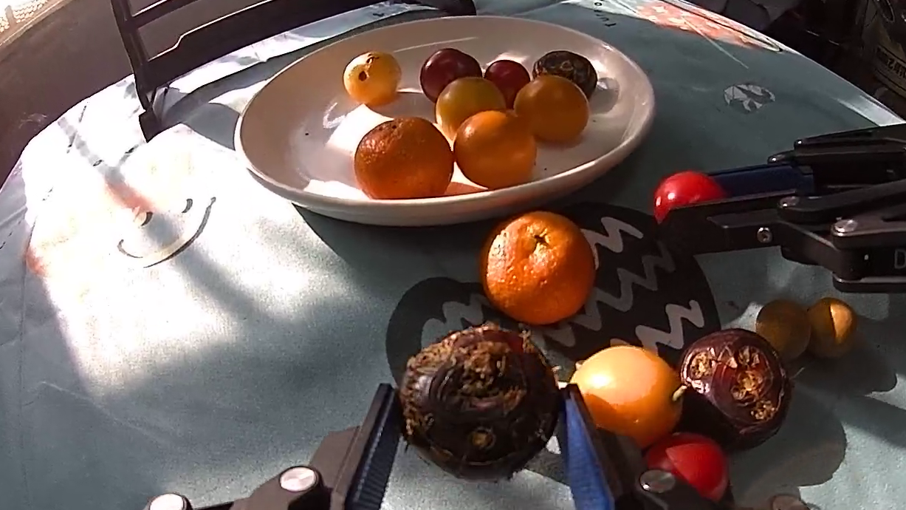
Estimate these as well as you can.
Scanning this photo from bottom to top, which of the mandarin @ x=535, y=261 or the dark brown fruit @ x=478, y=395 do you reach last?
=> the mandarin
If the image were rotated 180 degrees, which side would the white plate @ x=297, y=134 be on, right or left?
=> right
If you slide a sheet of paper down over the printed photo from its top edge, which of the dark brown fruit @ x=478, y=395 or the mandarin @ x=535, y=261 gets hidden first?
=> the mandarin
